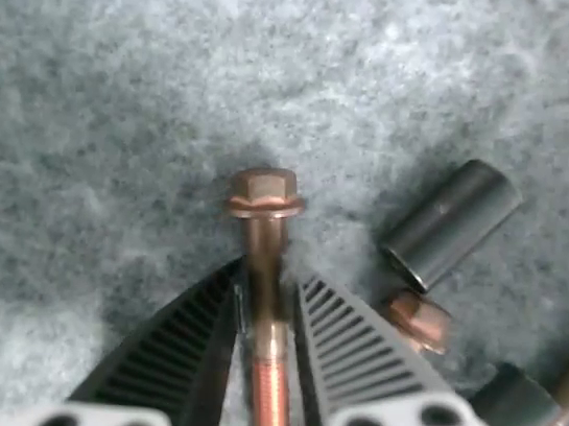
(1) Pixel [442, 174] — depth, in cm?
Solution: around 12.9cm
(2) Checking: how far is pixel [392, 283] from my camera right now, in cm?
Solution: around 13.0cm
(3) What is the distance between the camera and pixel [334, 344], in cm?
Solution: around 9.3cm
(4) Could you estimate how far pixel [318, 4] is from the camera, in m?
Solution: around 0.116m
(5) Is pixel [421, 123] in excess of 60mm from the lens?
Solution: yes
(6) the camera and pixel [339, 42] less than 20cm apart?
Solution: yes
